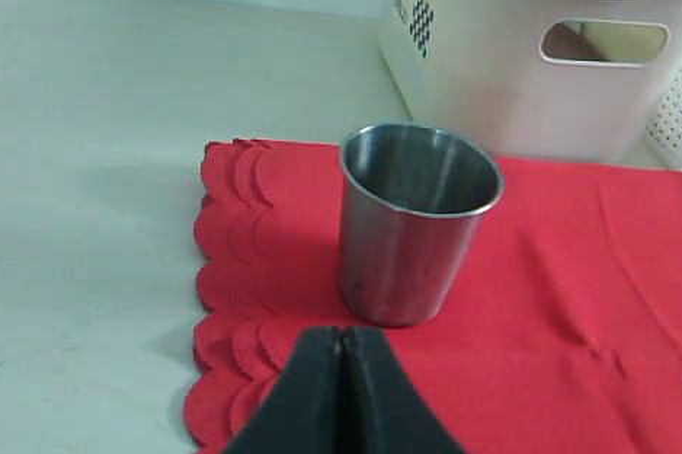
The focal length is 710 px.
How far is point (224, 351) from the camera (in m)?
0.33
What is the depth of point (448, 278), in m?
0.34
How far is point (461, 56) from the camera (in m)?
0.44
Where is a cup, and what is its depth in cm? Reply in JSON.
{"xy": [422, 185], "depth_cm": 36.0}
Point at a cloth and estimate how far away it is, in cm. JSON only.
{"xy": [612, 355], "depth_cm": 36.0}
